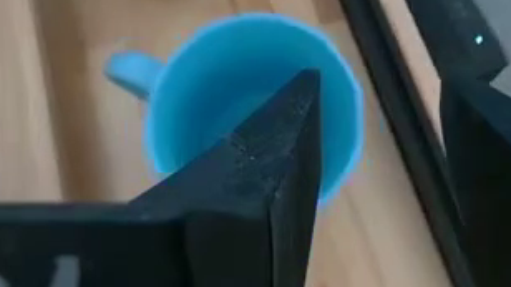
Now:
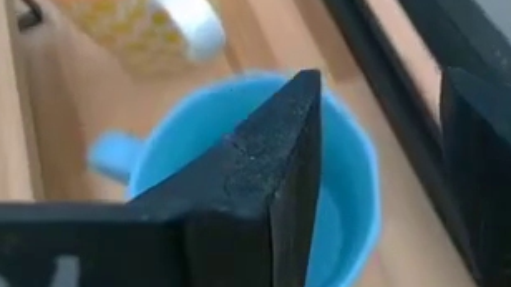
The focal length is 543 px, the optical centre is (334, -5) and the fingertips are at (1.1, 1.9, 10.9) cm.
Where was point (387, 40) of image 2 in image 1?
out of view
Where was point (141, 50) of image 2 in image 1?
out of view
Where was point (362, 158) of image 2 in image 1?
[347, 91]
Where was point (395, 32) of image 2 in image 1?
out of view
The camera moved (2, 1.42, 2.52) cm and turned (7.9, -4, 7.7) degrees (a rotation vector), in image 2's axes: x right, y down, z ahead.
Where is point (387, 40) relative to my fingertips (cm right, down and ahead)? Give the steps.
In image 1: out of view, so can't triangulate
Depth ≈ 30.9 cm
Right of the camera = (x − centre x) × depth / focal length = (387 − 334) × 30.9 / 543 = 3.0 cm
Down from the camera = (y − centre y) × depth / focal length = (40 − (-5)) × 30.9 / 543 = 2.6 cm
Offset = (right, down, depth) − fingertips = (3.0, 2.6, 30.9) − (1.1, 1.9, 10.9) = (1.9, 0.7, 20.0) cm
Would closing now pinch that exact spot? no
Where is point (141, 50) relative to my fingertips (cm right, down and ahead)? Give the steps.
In image 1: out of view, so can't triangulate
Depth ≈ 27.2 cm
Right of the camera = (x − centre x) × depth / focal length = (141 − 334) × 27.2 / 543 = -9.7 cm
Down from the camera = (y − centre y) × depth / focal length = (50 − (-5)) × 27.2 / 543 = 2.8 cm
Offset = (right, down, depth) − fingertips = (-9.7, 2.8, 27.2) − (1.1, 1.9, 10.9) = (-10.8, 0.9, 16.3) cm
Would closing now pinch that exact spot? no
